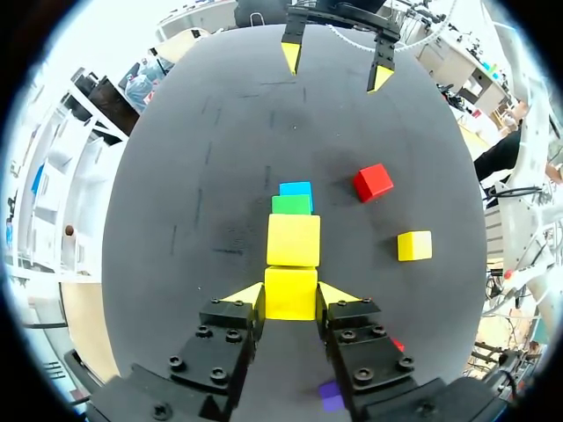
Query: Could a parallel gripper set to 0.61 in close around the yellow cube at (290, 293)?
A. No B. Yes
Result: A
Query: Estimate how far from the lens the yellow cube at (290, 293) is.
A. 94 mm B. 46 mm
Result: A
